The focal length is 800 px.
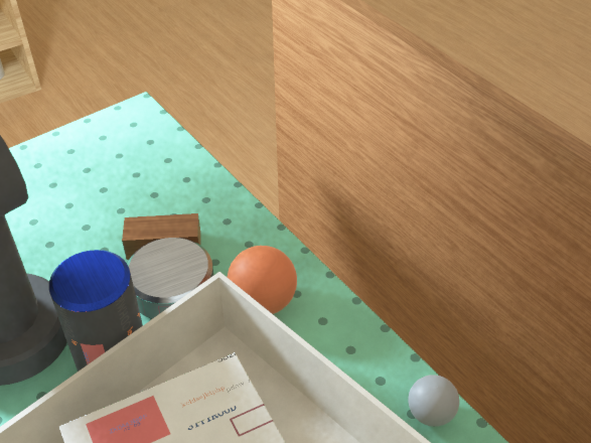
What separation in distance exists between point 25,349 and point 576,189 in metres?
0.54

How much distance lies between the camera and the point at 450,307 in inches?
41.70

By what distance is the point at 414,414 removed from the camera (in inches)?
26.59

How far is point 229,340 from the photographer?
75.1cm

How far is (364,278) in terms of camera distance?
4.011ft

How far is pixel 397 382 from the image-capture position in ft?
2.37

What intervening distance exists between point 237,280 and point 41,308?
183 mm

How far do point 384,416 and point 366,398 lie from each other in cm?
1.9

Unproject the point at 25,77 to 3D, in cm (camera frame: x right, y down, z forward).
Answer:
(-80.4, -43.0, 238.2)

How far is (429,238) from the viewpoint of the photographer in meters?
1.03

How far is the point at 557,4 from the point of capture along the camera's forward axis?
2666mm

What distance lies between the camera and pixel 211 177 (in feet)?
3.00

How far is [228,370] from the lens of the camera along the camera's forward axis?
0.65m

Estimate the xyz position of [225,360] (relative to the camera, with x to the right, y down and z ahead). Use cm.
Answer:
(-5.8, 11.4, 65.7)

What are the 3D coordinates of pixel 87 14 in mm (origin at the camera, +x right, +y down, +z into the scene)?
(-691, -686, 2655)
